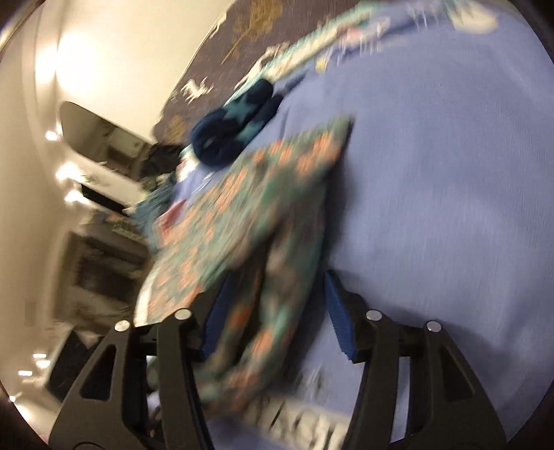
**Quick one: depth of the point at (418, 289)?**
83 millimeters

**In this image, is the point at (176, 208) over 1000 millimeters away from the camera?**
no

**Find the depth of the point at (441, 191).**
91 millimeters

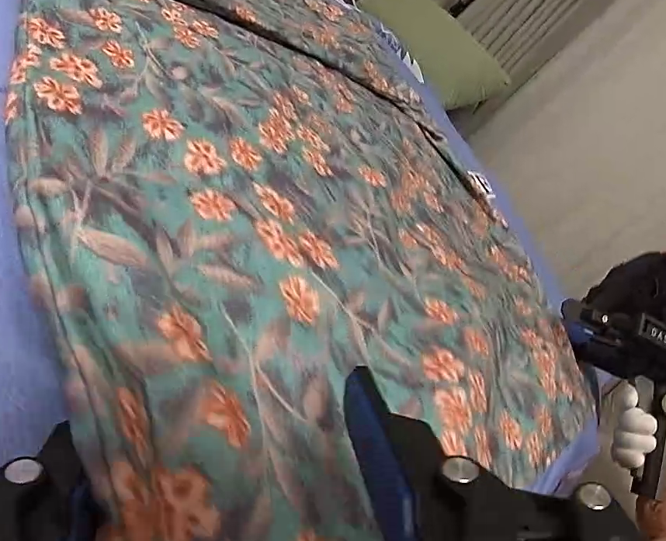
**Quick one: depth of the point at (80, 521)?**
66 millimeters

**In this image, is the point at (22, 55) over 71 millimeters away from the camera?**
yes

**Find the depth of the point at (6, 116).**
127 millimeters

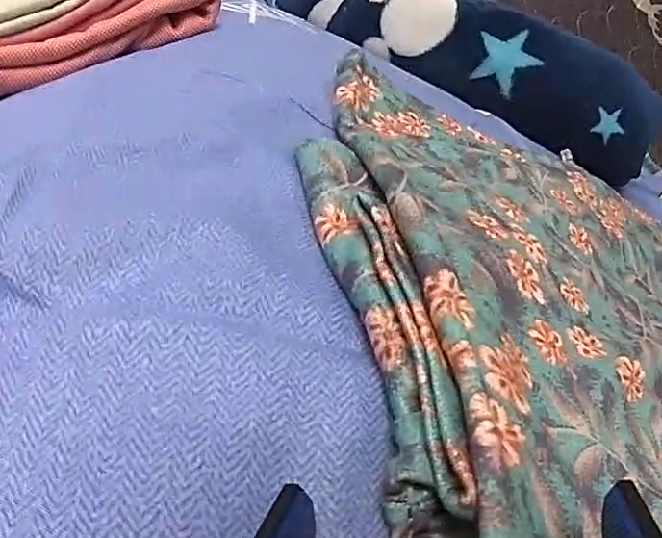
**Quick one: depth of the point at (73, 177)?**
175 millimeters

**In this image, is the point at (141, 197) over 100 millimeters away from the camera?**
yes

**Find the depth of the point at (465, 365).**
137 millimeters

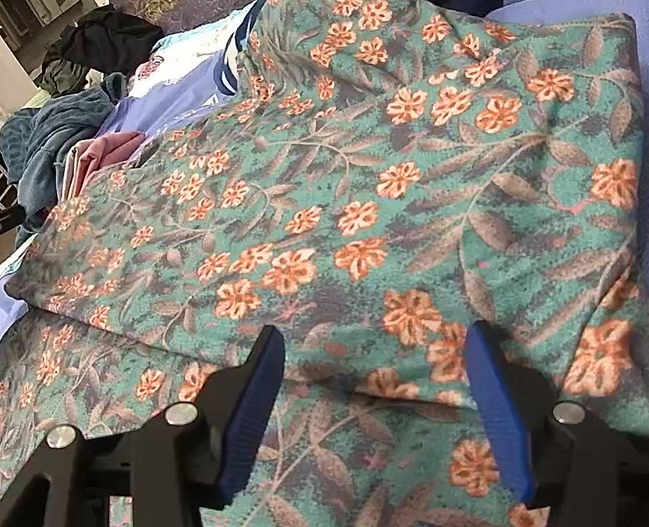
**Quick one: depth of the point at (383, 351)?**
119 millimeters

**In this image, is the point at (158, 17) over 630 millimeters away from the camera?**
yes

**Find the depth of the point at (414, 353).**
113 millimeters

